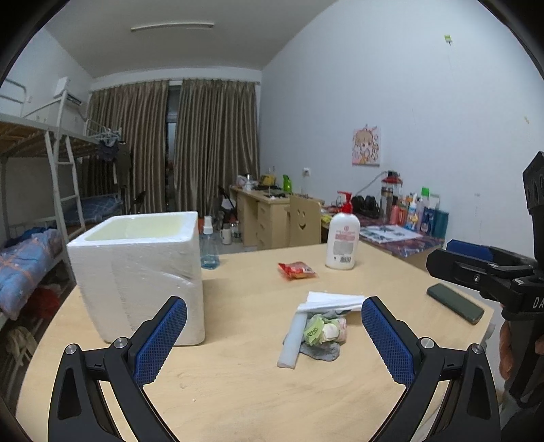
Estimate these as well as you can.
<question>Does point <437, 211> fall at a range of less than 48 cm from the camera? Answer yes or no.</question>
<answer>no</answer>
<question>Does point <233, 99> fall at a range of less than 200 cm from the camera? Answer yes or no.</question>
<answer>no</answer>
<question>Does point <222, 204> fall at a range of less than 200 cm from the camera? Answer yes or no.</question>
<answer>no</answer>
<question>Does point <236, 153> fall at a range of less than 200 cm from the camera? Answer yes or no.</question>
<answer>no</answer>
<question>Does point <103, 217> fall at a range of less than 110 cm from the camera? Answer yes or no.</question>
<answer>no</answer>
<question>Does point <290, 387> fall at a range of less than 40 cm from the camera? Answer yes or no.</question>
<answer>yes</answer>
